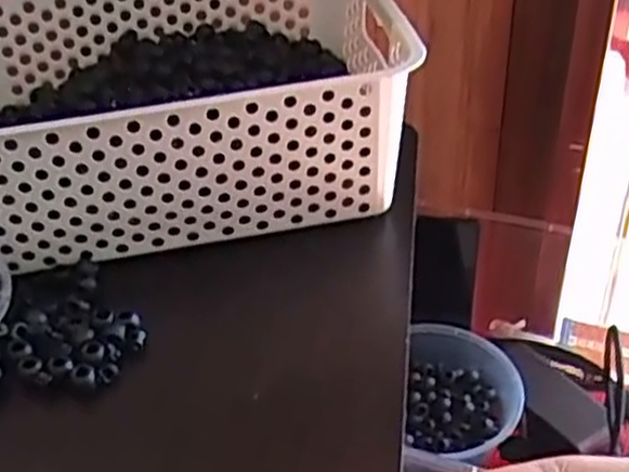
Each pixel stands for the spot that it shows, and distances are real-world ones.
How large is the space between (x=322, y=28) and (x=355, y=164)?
0.164m

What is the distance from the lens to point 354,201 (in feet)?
1.813

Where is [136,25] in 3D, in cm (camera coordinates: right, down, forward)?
(-13.1, -15.6, 63.6)

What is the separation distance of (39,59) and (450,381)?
1.415 ft

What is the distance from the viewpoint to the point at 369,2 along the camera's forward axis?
57.6cm

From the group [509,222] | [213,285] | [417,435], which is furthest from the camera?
[509,222]

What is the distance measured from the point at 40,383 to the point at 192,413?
0.541 feet

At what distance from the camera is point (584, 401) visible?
0.733 m

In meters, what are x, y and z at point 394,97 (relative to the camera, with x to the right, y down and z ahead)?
(0.047, -0.081, 0.508)

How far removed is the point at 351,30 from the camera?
0.632 meters

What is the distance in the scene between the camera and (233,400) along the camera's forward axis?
23.91 inches

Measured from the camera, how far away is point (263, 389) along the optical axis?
60.6 centimetres

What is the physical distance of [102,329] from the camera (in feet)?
1.586

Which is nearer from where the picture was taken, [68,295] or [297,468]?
[68,295]

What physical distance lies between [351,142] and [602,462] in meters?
0.250

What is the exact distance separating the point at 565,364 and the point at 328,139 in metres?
0.416

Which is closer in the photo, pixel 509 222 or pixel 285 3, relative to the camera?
pixel 285 3

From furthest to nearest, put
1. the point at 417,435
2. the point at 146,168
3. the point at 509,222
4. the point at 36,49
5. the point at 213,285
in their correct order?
the point at 509,222 > the point at 417,435 > the point at 36,49 > the point at 213,285 > the point at 146,168

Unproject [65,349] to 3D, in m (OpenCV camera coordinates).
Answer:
(-0.138, 0.063, 0.473)

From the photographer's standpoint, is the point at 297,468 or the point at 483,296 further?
the point at 483,296

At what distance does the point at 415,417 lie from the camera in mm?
722

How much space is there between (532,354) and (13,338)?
1.588 ft

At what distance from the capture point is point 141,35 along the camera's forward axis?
0.639 metres
